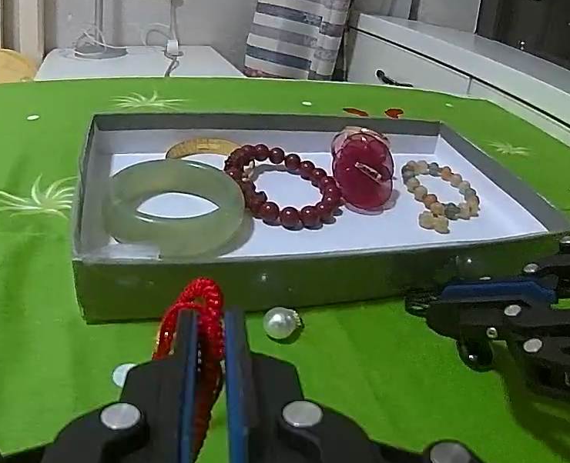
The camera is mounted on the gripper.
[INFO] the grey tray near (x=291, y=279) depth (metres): 0.204
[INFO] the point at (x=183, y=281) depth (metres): 0.187
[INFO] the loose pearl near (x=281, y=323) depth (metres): 0.196
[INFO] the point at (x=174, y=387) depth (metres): 0.081
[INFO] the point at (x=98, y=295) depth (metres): 0.180
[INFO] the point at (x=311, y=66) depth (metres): 1.054
